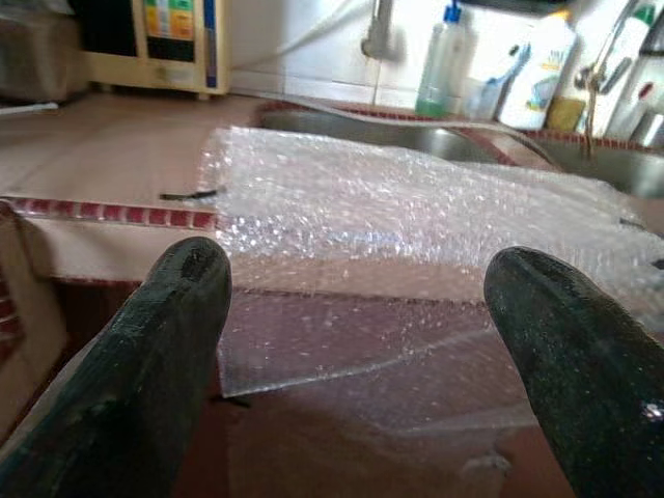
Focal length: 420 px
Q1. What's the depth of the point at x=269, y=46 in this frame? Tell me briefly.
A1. Depth: 81.4 centimeters.

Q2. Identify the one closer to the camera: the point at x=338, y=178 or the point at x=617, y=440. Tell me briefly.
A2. The point at x=617, y=440, by the look of it.

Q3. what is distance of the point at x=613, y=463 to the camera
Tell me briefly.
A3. About 6.1 centimeters from the camera.

